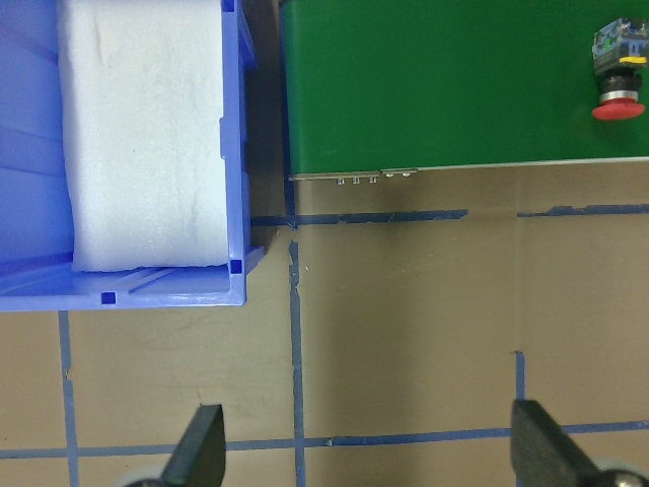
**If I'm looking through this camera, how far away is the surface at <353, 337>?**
approx. 49.6 cm

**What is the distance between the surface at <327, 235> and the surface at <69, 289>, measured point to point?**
approx. 23.8 cm

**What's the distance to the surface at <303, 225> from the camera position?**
approx. 48.5 cm

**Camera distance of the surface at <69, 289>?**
approx. 36.9 cm

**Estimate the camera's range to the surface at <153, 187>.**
approx. 44.5 cm

